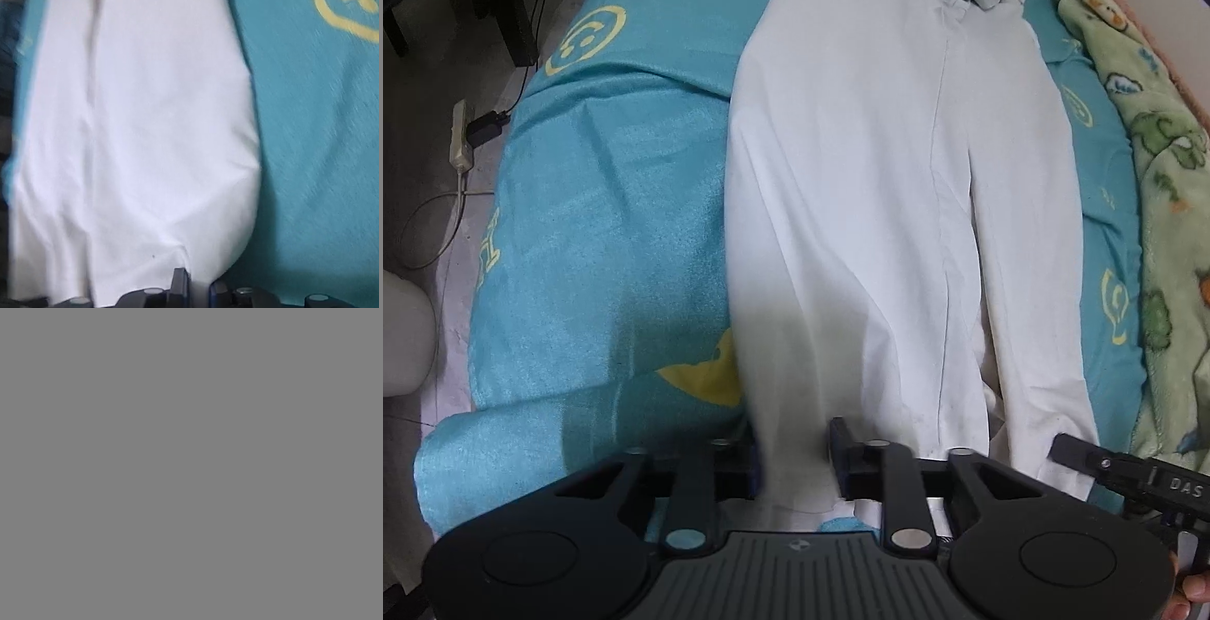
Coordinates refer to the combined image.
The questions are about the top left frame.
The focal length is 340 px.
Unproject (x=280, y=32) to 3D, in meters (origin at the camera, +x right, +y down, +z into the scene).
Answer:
(0.054, -0.074, 0.189)

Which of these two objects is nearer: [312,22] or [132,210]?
[312,22]

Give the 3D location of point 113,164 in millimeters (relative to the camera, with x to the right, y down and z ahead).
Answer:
(-57, 7, 247)

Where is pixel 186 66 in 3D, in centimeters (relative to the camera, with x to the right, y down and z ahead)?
(-0.2, -5.8, 22.0)

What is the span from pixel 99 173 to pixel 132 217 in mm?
64

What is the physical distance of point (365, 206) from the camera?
0.139 m

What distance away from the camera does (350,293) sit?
0.133 meters

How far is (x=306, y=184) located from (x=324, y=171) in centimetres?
1.1

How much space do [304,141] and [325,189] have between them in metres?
0.027

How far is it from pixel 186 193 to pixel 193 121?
0.049m

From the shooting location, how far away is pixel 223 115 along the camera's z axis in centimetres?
19.4

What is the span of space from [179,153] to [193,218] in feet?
0.166

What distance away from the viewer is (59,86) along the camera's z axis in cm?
35.4

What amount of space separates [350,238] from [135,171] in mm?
142

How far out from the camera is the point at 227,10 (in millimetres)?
213

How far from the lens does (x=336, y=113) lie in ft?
0.514

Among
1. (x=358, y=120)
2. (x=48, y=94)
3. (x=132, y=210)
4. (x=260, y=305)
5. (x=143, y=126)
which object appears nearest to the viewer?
(x=260, y=305)

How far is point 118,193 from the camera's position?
0.224 metres

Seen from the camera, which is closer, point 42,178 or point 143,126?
point 143,126

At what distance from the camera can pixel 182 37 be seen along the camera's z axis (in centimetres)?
22.8

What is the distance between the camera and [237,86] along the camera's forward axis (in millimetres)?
194

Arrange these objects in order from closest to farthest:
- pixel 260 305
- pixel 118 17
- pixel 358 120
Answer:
pixel 260 305 → pixel 358 120 → pixel 118 17

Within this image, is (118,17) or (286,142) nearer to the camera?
(286,142)
